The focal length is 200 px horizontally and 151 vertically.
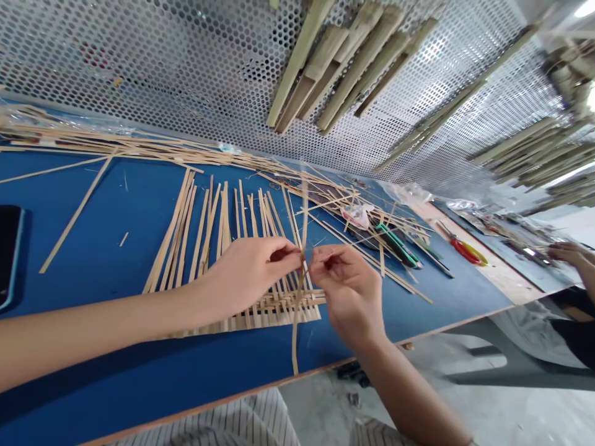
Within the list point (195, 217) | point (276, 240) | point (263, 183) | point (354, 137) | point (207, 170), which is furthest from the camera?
point (354, 137)

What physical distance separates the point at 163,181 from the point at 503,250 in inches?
49.91

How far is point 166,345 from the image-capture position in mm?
162

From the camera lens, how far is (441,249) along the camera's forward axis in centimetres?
63.0

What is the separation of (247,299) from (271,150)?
55.2cm

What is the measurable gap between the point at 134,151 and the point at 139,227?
220 mm

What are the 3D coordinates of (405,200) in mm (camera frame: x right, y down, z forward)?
(406, -115, 824)

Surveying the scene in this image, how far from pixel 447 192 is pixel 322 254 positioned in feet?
4.804

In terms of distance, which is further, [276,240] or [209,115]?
[209,115]

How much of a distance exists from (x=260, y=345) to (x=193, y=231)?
0.203 m

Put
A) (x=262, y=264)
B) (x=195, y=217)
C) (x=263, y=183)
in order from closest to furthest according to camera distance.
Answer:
(x=262, y=264), (x=195, y=217), (x=263, y=183)

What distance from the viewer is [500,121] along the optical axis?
2.403 feet

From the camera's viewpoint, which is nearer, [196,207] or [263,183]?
[196,207]

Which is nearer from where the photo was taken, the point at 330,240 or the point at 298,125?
the point at 330,240

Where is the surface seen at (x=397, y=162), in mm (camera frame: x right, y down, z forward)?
(358, -298, 778)

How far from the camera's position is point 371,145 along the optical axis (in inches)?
26.19

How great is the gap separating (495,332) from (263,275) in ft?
6.114

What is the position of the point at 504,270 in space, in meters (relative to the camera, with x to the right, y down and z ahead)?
(0.677, 0.209, 0.760)

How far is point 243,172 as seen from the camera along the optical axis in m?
0.442

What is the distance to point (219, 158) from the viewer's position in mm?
438

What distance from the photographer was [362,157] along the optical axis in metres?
0.703

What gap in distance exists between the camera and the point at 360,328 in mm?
172

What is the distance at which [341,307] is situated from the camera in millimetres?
175
